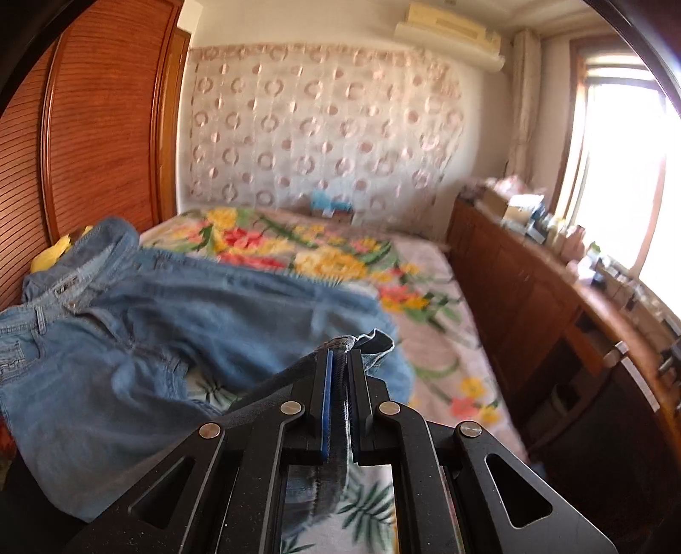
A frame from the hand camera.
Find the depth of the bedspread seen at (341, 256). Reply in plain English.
The bedspread seen at (341, 256) sits 114 cm from the camera.
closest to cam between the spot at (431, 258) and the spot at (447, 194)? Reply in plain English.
Comparing the spot at (431, 258) with the spot at (447, 194), the nearer to the camera is the spot at (431, 258).
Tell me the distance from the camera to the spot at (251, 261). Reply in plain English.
From where the picture was taken, the spot at (251, 261) is about 100 cm away.
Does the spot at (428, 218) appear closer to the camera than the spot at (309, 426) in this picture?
No.
